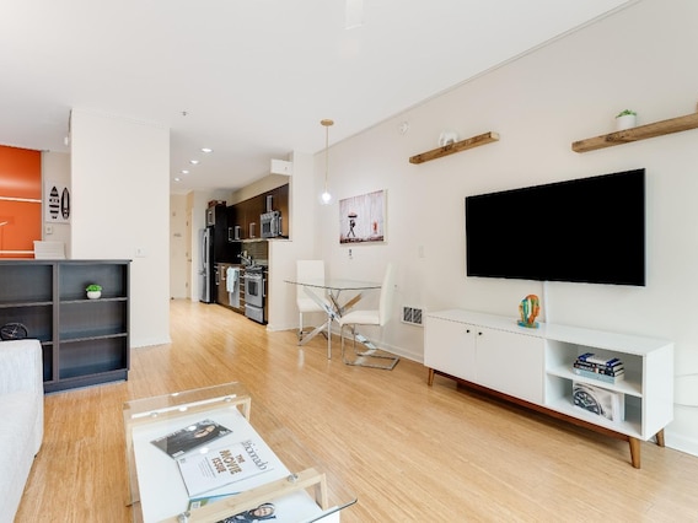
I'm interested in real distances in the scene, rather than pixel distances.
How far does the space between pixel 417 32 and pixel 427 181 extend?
145 cm

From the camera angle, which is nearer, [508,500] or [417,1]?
[508,500]

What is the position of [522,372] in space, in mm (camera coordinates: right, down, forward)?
(1133, 728, 2441)

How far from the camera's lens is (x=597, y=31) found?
248cm

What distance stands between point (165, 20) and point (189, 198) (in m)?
6.93

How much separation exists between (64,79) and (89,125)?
0.74 metres

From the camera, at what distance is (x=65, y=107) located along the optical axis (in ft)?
11.9

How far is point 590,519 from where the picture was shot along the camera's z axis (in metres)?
1.58

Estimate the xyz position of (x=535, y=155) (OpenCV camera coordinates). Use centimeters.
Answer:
(142, -81, 286)

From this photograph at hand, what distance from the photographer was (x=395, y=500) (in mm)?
1672

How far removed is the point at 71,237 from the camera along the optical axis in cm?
371

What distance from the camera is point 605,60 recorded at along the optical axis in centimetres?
246

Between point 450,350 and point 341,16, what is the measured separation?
252 cm

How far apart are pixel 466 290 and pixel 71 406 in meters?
3.29

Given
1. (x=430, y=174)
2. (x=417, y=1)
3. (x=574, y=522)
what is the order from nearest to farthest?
(x=574, y=522) → (x=417, y=1) → (x=430, y=174)

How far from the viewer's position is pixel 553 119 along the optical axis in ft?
8.98

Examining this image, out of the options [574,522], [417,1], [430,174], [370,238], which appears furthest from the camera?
[370,238]

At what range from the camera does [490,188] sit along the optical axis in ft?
10.4

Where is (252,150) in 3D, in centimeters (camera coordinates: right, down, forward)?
(-143, -164, 531)

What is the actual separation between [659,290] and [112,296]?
13.7 ft

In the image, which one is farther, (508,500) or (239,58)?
(239,58)

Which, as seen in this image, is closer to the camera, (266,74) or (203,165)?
(266,74)

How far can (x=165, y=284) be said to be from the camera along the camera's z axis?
426 centimetres
